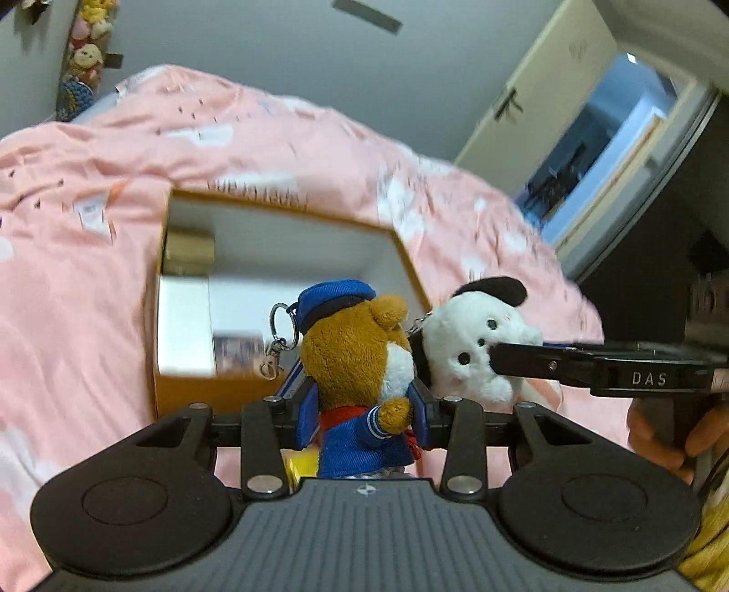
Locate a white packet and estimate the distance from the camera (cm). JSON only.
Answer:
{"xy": [185, 328], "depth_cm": 31.6}

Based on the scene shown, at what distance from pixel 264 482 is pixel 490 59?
8.021ft

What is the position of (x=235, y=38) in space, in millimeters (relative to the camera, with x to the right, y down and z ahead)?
(-705, -1445, 1328)

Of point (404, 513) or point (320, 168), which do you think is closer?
point (404, 513)

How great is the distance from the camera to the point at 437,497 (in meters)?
0.057

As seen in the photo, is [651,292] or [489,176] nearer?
[651,292]

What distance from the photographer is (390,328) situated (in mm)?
145

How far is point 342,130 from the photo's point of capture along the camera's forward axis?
689 millimetres

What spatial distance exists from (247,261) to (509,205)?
1.140m

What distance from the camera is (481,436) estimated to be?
79 mm

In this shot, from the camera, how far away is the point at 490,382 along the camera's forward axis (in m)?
0.191

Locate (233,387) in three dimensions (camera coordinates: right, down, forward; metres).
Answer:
(-0.105, 0.066, 0.250)

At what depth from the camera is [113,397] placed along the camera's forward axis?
0.220 metres

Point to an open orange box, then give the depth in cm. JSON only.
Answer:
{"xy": [401, 255], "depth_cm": 44.6}

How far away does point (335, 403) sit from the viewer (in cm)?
13.4

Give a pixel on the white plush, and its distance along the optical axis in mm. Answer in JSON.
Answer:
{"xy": [465, 355], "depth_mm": 198}

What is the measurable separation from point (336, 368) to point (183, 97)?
0.785 m

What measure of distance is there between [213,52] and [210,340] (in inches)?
73.81

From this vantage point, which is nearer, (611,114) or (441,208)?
(441,208)

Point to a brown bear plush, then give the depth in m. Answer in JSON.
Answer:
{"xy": [351, 355], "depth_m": 0.134}

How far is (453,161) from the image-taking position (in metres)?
2.225
